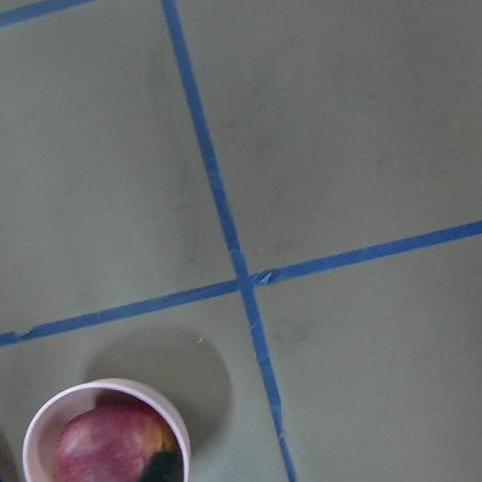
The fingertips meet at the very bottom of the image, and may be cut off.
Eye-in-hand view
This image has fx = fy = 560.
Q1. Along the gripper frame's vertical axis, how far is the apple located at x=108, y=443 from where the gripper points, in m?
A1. down: 0.092

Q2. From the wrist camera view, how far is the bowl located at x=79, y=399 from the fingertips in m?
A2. 0.324

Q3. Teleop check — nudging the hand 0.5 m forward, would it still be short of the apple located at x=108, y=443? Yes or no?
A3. no

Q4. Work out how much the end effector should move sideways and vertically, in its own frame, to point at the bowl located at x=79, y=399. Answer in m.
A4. left: 0.187, down: 0.075

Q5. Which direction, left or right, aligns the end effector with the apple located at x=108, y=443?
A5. left

